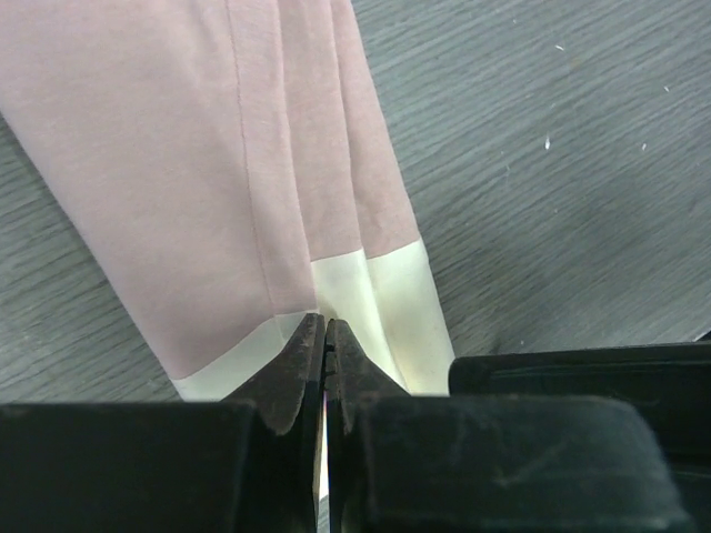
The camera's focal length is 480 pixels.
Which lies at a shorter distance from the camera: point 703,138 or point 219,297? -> point 219,297
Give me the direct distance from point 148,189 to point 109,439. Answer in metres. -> 0.11
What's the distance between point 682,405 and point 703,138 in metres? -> 0.16
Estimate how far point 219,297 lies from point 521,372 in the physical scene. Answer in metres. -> 0.09
